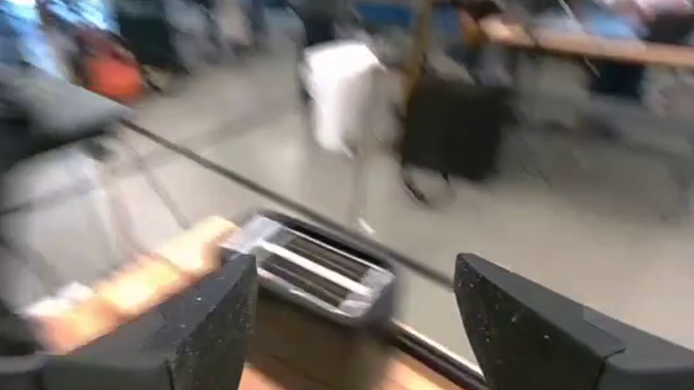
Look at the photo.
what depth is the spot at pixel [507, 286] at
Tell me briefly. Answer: The distance from the camera to the spot at pixel [507, 286] is 0.3 ft.
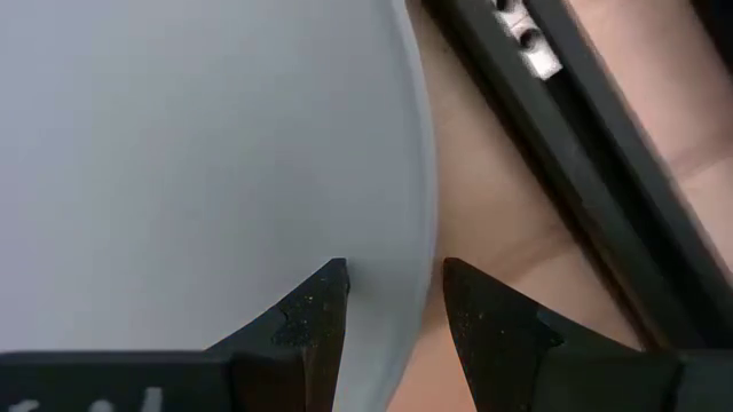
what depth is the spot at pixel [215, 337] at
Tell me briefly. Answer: The distance from the camera to the spot at pixel [215, 337] is 0.4 ft.
